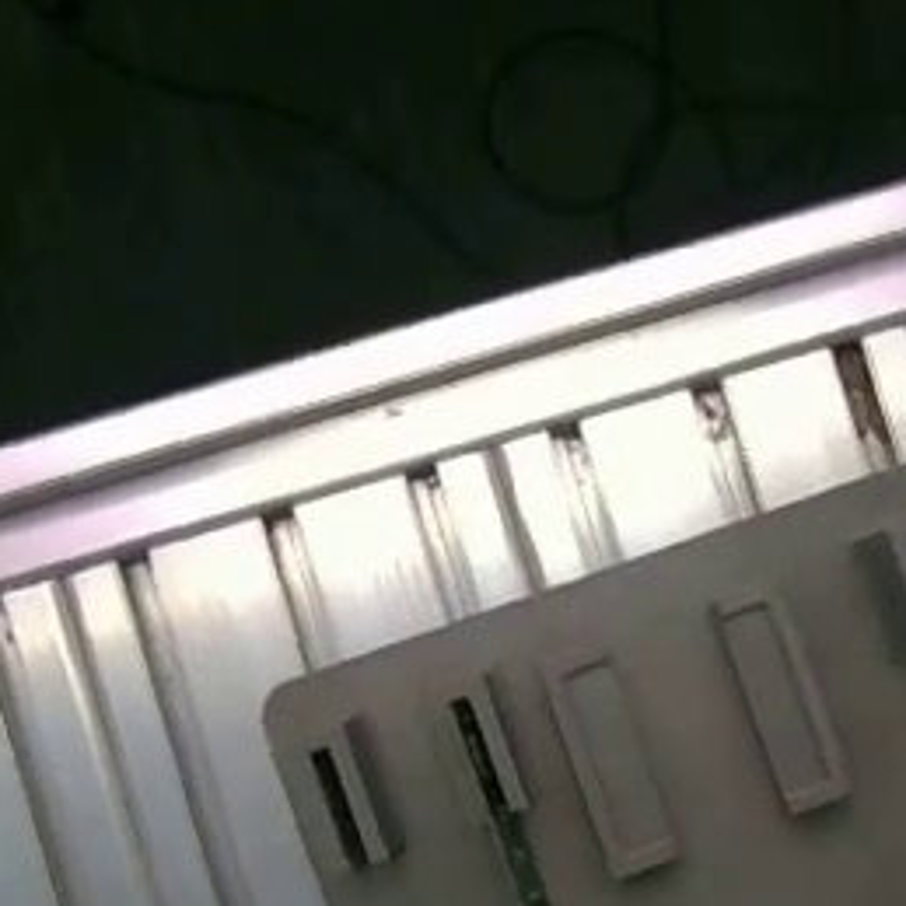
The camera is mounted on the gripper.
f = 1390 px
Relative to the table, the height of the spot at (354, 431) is 0.0 cm.
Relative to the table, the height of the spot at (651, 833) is 1.7 cm.
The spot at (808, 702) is 2.0 cm above the table.
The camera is 37.0 cm above the table.
